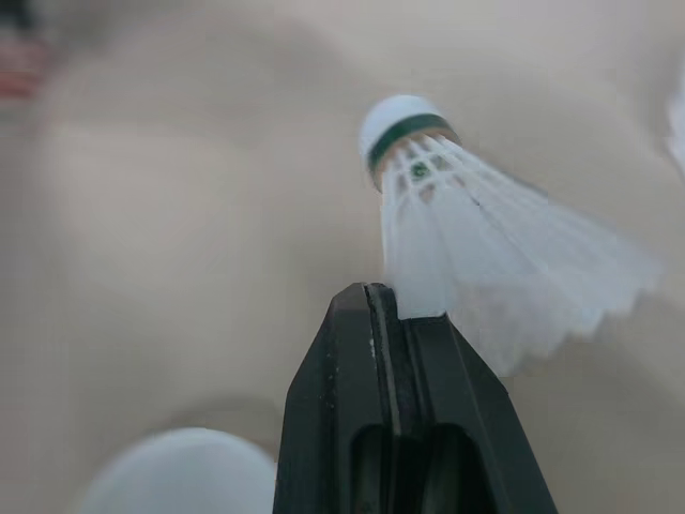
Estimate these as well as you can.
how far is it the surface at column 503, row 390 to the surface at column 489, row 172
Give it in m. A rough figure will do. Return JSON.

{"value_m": 0.06}

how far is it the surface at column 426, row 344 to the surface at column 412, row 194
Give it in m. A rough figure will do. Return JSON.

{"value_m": 0.04}

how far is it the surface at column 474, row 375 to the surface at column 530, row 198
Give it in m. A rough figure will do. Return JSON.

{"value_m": 0.05}

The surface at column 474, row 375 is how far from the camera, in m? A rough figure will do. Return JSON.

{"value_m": 0.06}

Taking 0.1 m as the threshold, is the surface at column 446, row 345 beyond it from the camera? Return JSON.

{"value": false}

